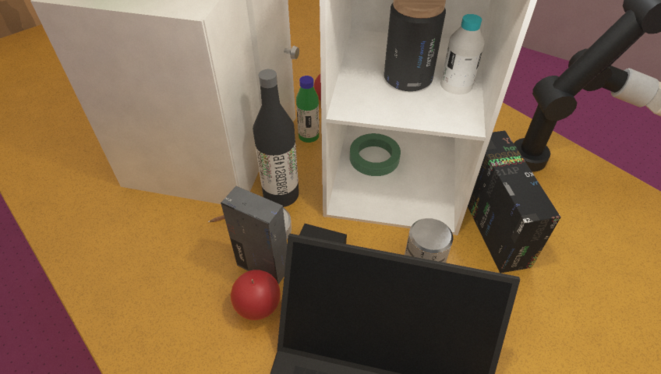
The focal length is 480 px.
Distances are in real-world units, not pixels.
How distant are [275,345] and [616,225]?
2.335 ft

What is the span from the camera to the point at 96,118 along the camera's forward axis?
0.885 meters

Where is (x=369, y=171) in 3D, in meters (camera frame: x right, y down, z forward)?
(0.085, -0.034, 1.033)

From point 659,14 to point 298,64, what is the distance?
32.89 inches

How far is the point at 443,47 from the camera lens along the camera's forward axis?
3.043 ft

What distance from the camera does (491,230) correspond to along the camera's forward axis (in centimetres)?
90.0

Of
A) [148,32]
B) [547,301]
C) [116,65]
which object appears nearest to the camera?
[148,32]

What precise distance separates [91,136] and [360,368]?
32.53 inches

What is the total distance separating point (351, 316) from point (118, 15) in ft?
1.858

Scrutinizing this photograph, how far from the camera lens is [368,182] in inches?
40.56

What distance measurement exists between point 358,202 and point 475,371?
39.9cm

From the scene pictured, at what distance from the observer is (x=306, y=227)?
0.922 metres

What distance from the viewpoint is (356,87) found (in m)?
0.841

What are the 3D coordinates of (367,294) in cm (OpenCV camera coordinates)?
(5.5, 16.0, 71.7)

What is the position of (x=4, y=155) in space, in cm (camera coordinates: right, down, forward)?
(-74.3, -7.2, 109.4)

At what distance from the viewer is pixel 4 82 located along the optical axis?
4.195ft

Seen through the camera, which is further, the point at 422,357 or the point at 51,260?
the point at 51,260

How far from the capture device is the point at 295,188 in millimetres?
981

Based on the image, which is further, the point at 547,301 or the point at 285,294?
the point at 547,301

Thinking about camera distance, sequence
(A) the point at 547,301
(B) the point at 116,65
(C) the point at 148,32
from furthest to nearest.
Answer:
1. (A) the point at 547,301
2. (B) the point at 116,65
3. (C) the point at 148,32

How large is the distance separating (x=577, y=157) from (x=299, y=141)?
2.092ft

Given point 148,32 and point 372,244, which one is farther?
point 372,244

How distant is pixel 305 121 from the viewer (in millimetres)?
1076
